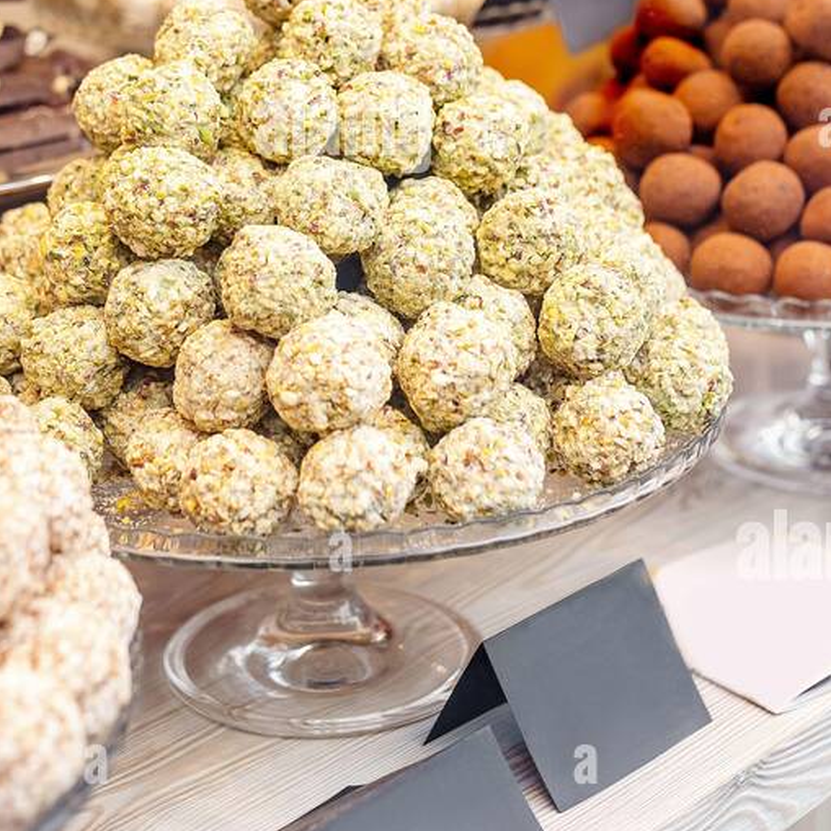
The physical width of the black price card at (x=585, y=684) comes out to 80mm.
